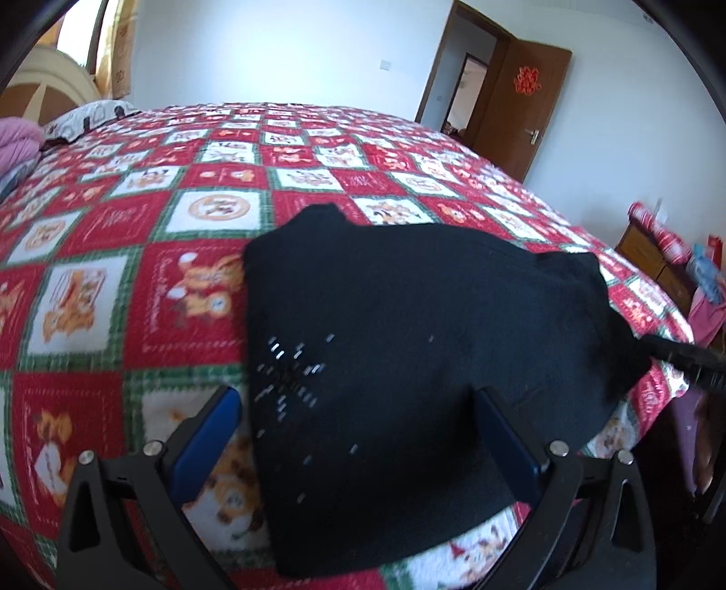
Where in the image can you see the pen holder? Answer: There isn't a pen holder in this view.
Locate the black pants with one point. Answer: (408,344)
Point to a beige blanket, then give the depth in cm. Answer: I can't answer that: there isn't a beige blanket in the photo.
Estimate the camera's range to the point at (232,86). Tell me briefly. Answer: Along the camera's viewing axis, the point at (232,86) is 145.0 cm out.
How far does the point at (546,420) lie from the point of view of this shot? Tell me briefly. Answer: Along the camera's viewing axis, the point at (546,420) is 11.0 cm out.
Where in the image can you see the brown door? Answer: (521,105)
